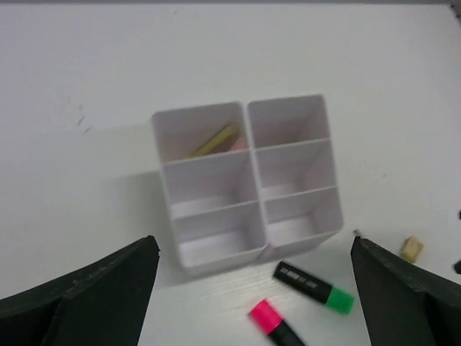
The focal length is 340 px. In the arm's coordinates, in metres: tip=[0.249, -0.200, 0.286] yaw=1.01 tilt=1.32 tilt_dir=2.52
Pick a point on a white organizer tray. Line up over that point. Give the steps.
White organizer tray: pixel (284, 206)
Where the gripper would land: (204, 319)
Error right in the picture ≈ 0.081 m
Error up in the picture ≈ 0.124 m
Picture right, in the arm's axes = (cos(yaw), sin(yaw)) = (cos(1.01), sin(1.01)) = (0.532, 0.847)
Picture up, in the arm's axes = (-sin(yaw), cos(yaw)) = (-0.847, 0.532)
Move = error right × picture right + error up × picture up = 0.081 × (0.532, 0.847) + 0.124 × (-0.847, 0.532) = (-0.062, 0.135) m
Goal = tip + move = (0.249, -0.200) + (-0.062, 0.135) = (0.187, -0.065) m
Length of the move = √((-0.062)² + 0.135²) = 0.149 m
Lined up to begin with (within 0.02 m)? 0.149 ≥ 0.02, so no
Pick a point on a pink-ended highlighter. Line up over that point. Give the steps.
Pink-ended highlighter: pixel (272, 324)
Where the gripper would land: (204, 319)
Error right in the picture ≈ 0.077 m
Error up in the picture ≈ -0.006 m
Picture right, in the arm's axes = (cos(yaw), sin(yaw)) = (cos(1.01), sin(1.01)) = (0.532, 0.847)
Picture up, in the arm's axes = (-sin(yaw), cos(yaw)) = (-0.847, 0.532)
Move = error right × picture right + error up × picture up = 0.077 × (0.532, 0.847) + (-0.006) × (-0.847, 0.532) = (0.046, 0.062) m
Goal = tip + move = (0.249, -0.200) + (0.046, 0.062) = (0.295, -0.138) m
Length of the move = √(0.046² + 0.062²) = 0.077 m
Lined up to begin with (within 0.02 m)? 0.077 ≥ 0.02, so no
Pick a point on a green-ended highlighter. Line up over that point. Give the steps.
Green-ended highlighter: pixel (305, 283)
Where the gripper would land: (204, 319)
Error right in the picture ≈ 0.119 m
Error up in the picture ≈ 0.043 m
Picture right, in the arm's axes = (cos(yaw), sin(yaw)) = (cos(1.01), sin(1.01)) = (0.532, 0.847)
Picture up, in the arm's axes = (-sin(yaw), cos(yaw)) = (-0.847, 0.532)
Move = error right × picture right + error up × picture up = 0.119 × (0.532, 0.847) + 0.043 × (-0.847, 0.532) = (0.027, 0.124) m
Goal = tip + move = (0.249, -0.200) + (0.027, 0.124) = (0.276, -0.076) m
Length of the move = √(0.027² + 0.124²) = 0.127 m
Lined up to begin with (within 0.02 m)? 0.127 ≥ 0.02, so no
